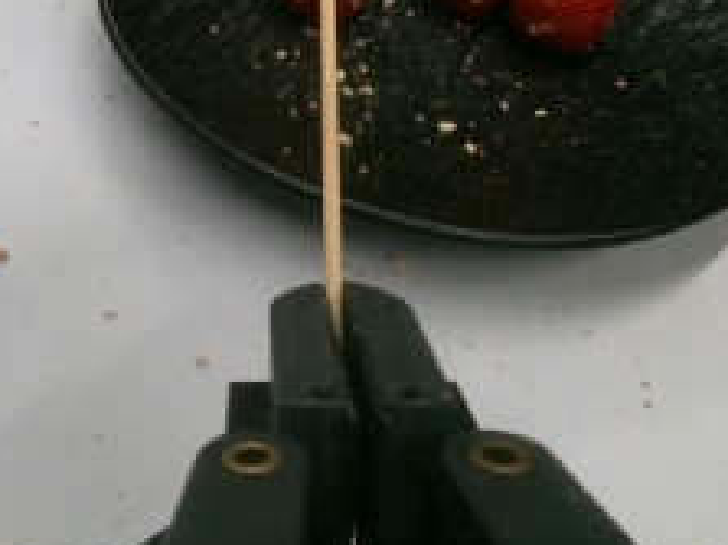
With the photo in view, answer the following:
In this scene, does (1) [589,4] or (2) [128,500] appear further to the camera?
(1) [589,4]

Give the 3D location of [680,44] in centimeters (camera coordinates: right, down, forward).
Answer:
(10.0, -7.3, 24.6)

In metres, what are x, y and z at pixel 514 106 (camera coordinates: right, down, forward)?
(0.043, -0.049, 0.219)

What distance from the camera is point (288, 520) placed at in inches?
2.40

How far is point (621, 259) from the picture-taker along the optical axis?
0.660 feet

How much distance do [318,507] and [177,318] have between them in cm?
9.2

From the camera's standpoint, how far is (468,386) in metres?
0.165

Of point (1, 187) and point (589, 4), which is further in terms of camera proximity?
point (589, 4)

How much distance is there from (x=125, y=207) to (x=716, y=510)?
15.3cm

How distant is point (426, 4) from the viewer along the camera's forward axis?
0.246m

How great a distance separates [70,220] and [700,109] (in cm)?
18.2

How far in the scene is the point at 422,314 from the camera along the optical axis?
0.176 metres

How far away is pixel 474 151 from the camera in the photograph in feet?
0.651

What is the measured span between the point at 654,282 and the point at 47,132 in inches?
6.63

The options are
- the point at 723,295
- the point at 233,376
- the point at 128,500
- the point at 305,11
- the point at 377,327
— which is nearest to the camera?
the point at 377,327

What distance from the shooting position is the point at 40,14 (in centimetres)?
21.9

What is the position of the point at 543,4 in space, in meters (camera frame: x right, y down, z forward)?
(0.053, -0.081, 0.228)

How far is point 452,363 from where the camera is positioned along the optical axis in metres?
0.168

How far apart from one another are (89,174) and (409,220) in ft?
0.284

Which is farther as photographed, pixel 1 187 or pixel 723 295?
pixel 723 295

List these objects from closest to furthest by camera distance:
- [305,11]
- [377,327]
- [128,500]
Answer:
[377,327] → [128,500] → [305,11]

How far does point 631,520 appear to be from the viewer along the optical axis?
0.154 m

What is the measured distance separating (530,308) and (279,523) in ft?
0.436
